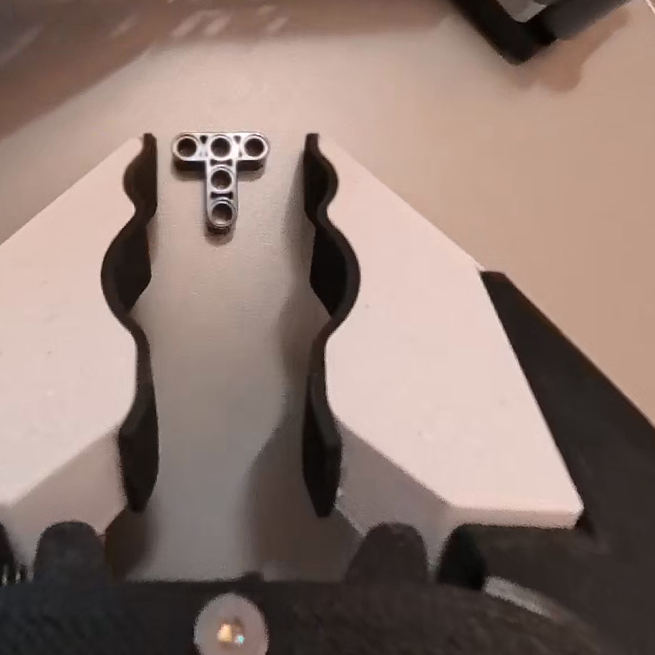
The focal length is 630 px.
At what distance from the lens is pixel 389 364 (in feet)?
0.27

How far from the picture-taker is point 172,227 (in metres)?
0.15

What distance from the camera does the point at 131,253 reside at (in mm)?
98

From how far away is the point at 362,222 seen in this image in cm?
10.3

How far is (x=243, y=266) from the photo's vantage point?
14.9 centimetres
